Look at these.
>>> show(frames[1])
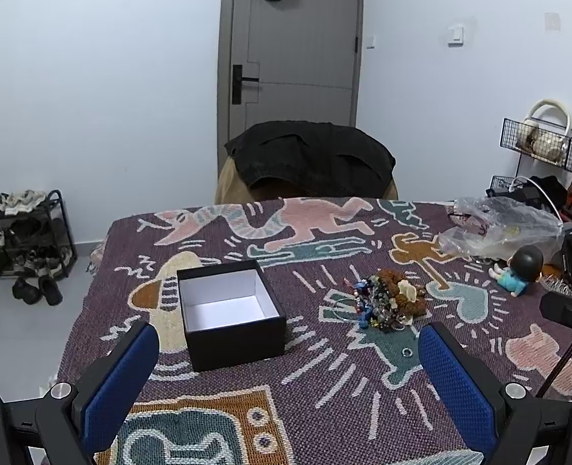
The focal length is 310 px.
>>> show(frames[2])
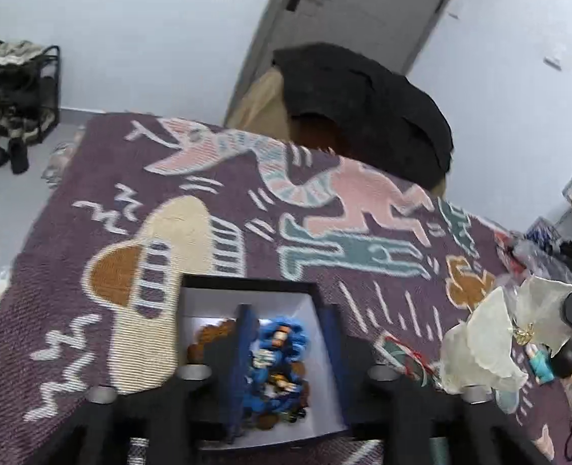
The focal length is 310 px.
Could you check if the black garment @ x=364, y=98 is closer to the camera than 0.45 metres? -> no
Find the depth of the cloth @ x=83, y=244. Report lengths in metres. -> That's 0.233 metres.
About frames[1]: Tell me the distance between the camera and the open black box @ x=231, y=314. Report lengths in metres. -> Depth: 0.384 metres.
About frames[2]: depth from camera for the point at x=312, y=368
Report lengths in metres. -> Looks like 0.218 metres.
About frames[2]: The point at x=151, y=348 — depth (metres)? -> 0.205 metres.
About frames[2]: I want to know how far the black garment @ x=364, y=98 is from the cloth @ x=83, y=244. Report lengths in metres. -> 0.593 metres
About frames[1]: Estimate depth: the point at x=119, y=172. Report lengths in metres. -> I'd say 1.629 metres.
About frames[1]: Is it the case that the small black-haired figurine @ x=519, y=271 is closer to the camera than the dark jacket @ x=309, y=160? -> yes
